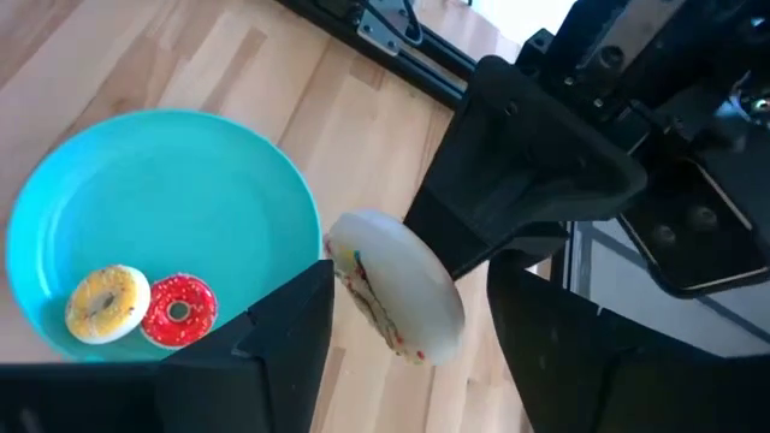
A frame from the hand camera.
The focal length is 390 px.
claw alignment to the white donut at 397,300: Left: 0.7 centimeters, then down: 0.1 centimeters.
